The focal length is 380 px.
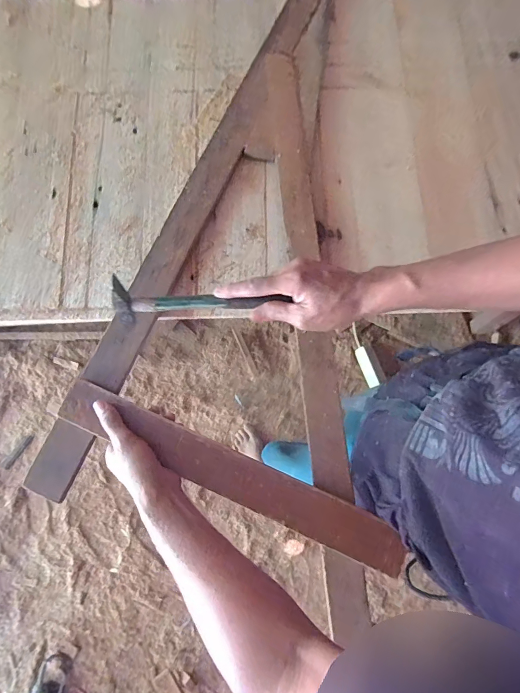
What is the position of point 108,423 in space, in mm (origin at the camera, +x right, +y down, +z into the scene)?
(-187, 96, 465)

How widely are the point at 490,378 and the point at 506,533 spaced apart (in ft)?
0.543

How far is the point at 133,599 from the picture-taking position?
108.7cm

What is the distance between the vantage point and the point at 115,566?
1.109 meters

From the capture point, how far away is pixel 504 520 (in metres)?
0.226

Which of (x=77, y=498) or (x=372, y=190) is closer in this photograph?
(x=372, y=190)

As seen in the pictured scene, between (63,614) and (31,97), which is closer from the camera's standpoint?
(31,97)

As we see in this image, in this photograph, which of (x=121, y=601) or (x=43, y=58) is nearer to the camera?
(x=43, y=58)

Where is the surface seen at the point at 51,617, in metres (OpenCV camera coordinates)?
(-0.604, 0.787, 1.058)

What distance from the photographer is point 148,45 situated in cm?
66.5

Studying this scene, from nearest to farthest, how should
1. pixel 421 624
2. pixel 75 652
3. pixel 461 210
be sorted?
pixel 421 624, pixel 461 210, pixel 75 652

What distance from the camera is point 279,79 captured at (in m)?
0.641

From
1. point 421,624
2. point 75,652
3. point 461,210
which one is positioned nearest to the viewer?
point 421,624

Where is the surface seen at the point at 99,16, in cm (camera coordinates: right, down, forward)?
(-27.4, -55.9, 66.8)

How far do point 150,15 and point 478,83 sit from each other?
568 millimetres

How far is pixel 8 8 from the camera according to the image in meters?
0.666

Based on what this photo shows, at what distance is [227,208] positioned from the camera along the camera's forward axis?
59.8 cm

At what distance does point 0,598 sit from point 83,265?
1088 millimetres

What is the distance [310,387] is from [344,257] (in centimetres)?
21.7

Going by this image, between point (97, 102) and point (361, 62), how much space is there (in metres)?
0.444

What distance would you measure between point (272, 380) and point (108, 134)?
85.6cm

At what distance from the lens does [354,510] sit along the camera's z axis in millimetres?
457

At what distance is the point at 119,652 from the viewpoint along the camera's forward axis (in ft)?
3.472
